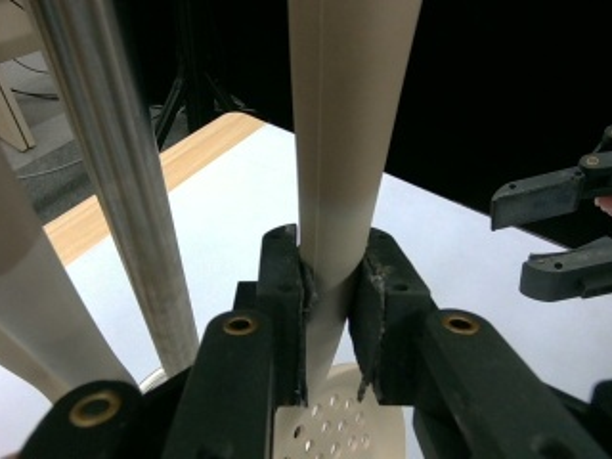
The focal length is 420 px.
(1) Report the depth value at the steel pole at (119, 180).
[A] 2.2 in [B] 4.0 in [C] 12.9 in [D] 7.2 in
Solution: [B] 4.0 in
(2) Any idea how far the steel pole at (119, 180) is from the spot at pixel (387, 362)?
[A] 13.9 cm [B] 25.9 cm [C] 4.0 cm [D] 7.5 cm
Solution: [D] 7.5 cm
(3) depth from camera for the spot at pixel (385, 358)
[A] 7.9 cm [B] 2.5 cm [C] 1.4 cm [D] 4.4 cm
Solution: [A] 7.9 cm
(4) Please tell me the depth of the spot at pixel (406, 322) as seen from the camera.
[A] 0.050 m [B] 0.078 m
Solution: [B] 0.078 m
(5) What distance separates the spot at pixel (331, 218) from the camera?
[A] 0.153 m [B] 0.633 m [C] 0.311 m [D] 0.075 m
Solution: [D] 0.075 m
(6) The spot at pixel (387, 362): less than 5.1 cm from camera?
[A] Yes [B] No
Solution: [B] No
